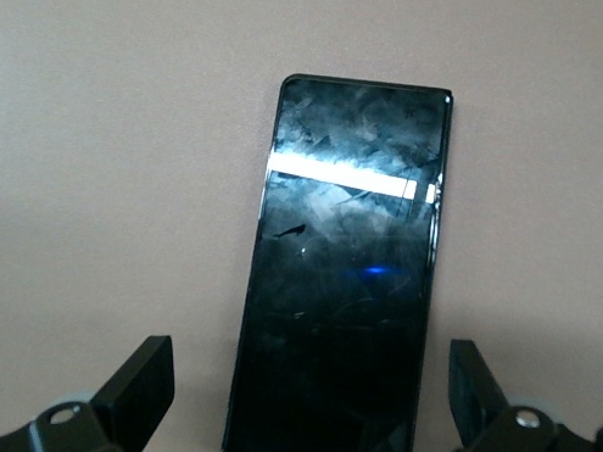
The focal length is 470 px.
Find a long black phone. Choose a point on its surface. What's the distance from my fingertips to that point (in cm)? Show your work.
Where the fingertips would meet: at (315, 351), depth ≈ 16.4 cm
Long black phone: at (344, 275), depth ≈ 18.7 cm
Forward = object depth - fingertip depth = 18.7 - 16.4 = 2.3 cm
Right of the fingertips ≈ 1.0 cm
Down from the fingertips ≈ -2.2 cm
Total distance = sqrt(forward^2 + right^2 + down^2) = sqrt(2.3^2 + 1.0^2 + (-2.2)^2) = 3.3 cm
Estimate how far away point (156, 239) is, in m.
0.20
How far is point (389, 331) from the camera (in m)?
0.18
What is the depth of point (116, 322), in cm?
20.2
